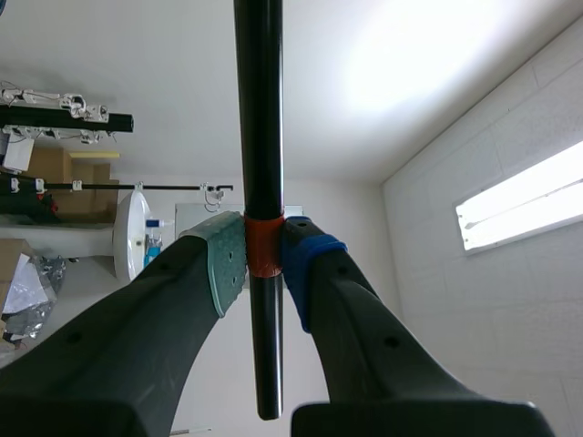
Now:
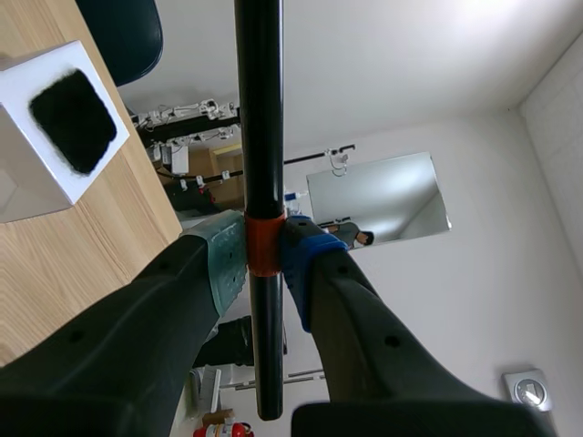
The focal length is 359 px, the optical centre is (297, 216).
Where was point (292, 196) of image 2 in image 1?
[155, 223]
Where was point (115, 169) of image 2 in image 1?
out of view
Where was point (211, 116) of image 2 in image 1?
[74, 114]
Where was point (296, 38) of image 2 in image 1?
[195, 63]
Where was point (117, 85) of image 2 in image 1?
out of view
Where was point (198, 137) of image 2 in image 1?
[51, 133]
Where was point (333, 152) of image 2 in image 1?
[209, 188]
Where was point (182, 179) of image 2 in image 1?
[15, 178]
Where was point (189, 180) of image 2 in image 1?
[25, 181]
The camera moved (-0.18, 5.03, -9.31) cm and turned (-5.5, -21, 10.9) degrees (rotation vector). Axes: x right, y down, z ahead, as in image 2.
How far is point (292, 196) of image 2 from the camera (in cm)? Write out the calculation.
Same point in image 1: (155, 223)
Lens distortion: small
Corrected for the turn = (155, 223) rotated by (5.5, 21, -10.9) degrees = (293, 202)
Parallax in y = 202 − 196 = 6 px, too small to triangulate
Depth ≈ 271.3 cm
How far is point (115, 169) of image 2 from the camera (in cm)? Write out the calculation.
Same point in image 1: out of view, so can't triangulate
Depth ≈ 53.5 cm
